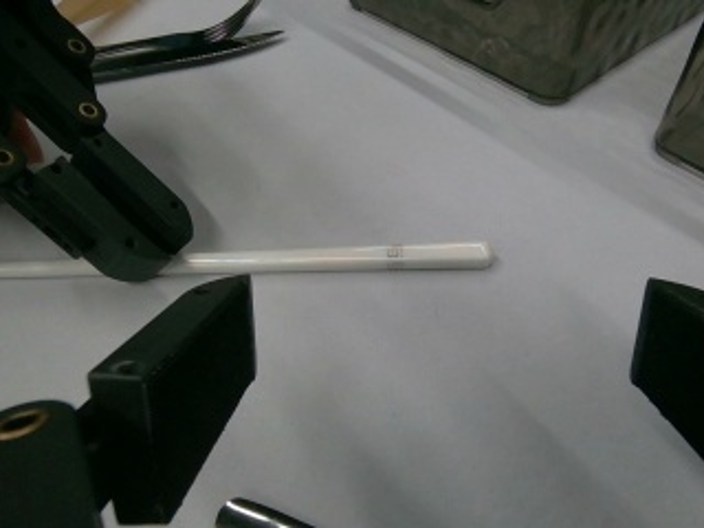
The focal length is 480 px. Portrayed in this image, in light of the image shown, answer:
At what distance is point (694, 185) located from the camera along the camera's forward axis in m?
0.16

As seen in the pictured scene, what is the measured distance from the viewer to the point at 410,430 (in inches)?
4.87

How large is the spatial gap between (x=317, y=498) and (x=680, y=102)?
0.574 feet

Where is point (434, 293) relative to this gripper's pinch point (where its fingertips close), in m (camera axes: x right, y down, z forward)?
(0.007, 0.003, 0.038)

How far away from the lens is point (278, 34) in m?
0.26

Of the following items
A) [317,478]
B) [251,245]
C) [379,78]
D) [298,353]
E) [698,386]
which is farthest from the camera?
[379,78]

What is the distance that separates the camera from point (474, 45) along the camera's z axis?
21.3cm

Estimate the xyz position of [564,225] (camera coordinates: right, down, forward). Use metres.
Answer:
(0.073, -0.013, 0.158)

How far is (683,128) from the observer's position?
16.3 cm

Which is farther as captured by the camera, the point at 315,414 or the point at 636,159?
the point at 636,159

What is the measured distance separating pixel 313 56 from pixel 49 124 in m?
0.14

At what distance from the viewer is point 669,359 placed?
0.262 ft

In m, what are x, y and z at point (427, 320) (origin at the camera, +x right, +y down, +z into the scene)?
(0.023, 0.017, 0.143)

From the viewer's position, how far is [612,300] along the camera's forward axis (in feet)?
0.45

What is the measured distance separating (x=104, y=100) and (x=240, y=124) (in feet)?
0.25

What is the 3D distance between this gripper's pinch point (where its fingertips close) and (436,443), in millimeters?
41

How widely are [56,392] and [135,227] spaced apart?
5.2 centimetres

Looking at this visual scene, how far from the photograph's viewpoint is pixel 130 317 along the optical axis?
15.9 cm

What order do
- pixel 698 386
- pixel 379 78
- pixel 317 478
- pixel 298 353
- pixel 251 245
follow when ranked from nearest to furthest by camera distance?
pixel 698 386 → pixel 317 478 → pixel 298 353 → pixel 251 245 → pixel 379 78

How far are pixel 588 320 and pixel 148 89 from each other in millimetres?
227

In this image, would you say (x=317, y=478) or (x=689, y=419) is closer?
(x=689, y=419)

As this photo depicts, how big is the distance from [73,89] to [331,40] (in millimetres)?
143

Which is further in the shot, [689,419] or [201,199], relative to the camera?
[201,199]

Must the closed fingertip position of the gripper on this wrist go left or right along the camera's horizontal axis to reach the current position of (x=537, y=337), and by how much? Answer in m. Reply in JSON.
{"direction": "right", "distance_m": 0.035}

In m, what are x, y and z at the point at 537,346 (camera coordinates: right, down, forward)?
(0.053, 0.024, 0.133)

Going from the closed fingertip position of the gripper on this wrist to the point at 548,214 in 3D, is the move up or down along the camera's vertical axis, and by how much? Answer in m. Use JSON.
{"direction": "up", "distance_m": 0.024}

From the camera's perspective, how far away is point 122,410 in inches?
2.25
